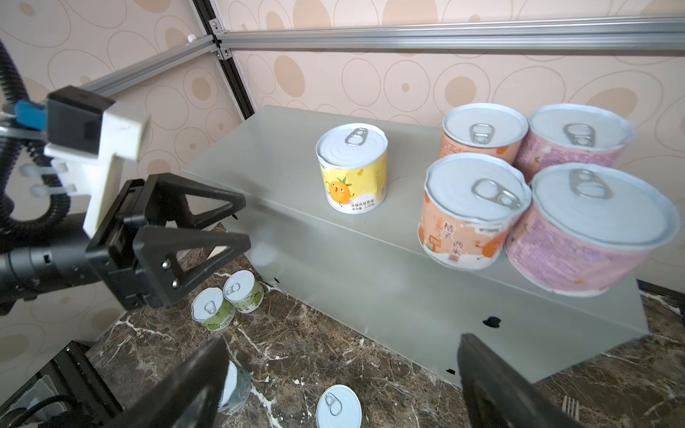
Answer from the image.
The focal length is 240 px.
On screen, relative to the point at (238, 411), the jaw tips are higher.
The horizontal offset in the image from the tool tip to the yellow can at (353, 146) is 15 millimeters right.
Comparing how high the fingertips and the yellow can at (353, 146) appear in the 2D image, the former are lower.
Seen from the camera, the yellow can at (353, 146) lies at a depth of 248 millimeters.
